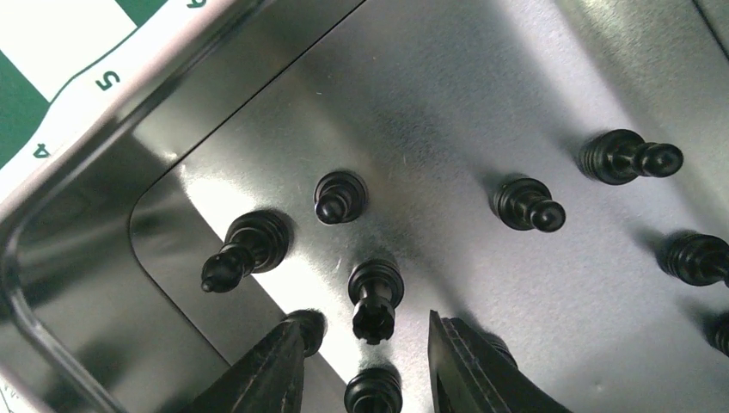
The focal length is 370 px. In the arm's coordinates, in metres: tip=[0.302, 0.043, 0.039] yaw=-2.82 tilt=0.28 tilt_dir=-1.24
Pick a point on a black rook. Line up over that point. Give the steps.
Black rook: pixel (375, 298)
Where the gripper would land: (373, 338)
Gap right in the image ≈ 0.001 m
Gap up in the image ≈ 0.008 m
Image right, in the arm's axes = (cos(yaw), sin(yaw)) = (cos(-2.82), sin(-2.82)) = (-0.949, -0.316)
Image up, in the arm's axes = (-sin(yaw), cos(yaw)) = (0.316, -0.949)
Move = gap right * image right + gap up * image up = 0.001 * (-0.949, -0.316) + 0.008 * (0.316, -0.949) = (0.002, -0.008) m
Goal = tip + move = (0.302, 0.043) + (0.002, -0.008) = (0.304, 0.035) m
Distance to move = sqrt(0.002^2 + (-0.008)^2) = 0.008 m
Lined up before moving (within 0.02 m)? 0.008 < 0.02, so yes
